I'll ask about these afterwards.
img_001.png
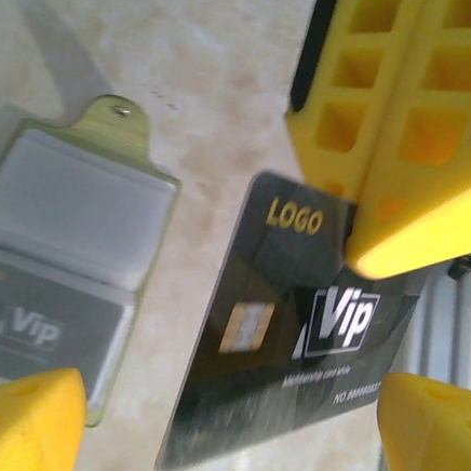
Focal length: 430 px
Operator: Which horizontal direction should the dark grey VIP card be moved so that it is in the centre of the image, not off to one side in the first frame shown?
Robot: right
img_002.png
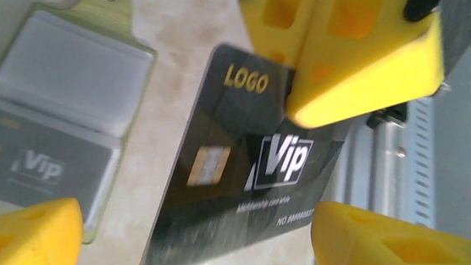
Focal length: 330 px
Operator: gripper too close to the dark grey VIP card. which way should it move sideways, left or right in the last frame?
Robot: right
